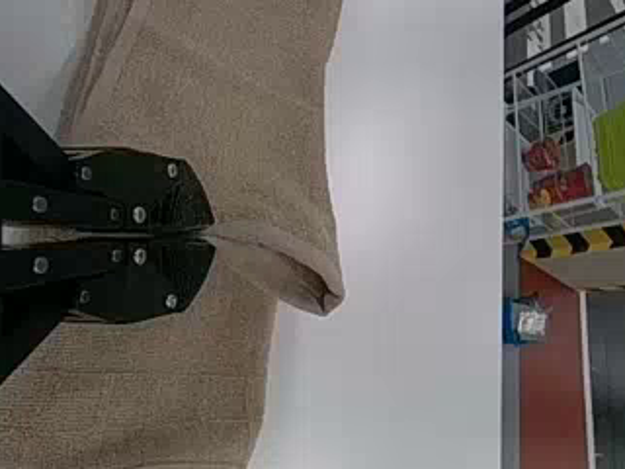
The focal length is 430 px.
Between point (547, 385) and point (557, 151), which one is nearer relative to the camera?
point (557, 151)

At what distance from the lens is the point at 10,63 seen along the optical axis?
26.9 centimetres

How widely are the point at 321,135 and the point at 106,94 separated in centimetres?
16.9

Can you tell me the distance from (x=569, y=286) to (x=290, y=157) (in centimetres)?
286.7

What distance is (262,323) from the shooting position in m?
0.308

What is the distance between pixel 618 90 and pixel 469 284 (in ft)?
6.094

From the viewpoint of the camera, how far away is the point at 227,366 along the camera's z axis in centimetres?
29.0

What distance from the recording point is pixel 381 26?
508 millimetres

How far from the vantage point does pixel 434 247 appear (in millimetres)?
491

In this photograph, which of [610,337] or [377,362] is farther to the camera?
[610,337]

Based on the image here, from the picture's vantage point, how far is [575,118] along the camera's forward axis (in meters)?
1.897

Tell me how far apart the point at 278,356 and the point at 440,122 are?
1.240 ft

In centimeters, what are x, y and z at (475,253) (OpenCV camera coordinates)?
(21.6, 2.5, 54.2)

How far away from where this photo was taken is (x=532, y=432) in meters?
2.380

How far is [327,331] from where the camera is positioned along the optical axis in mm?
374

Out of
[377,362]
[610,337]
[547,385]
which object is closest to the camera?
[377,362]

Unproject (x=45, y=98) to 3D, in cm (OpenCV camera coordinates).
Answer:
(-16.2, -8.3, 27.5)

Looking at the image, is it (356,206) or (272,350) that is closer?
(272,350)

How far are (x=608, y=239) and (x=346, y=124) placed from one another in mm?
2076

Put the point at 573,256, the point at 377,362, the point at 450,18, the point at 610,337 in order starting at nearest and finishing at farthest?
1. the point at 377,362
2. the point at 450,18
3. the point at 573,256
4. the point at 610,337

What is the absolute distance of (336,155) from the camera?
1.384 feet

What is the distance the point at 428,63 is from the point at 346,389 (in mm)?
431

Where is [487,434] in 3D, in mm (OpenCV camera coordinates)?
(209, 239, 486)
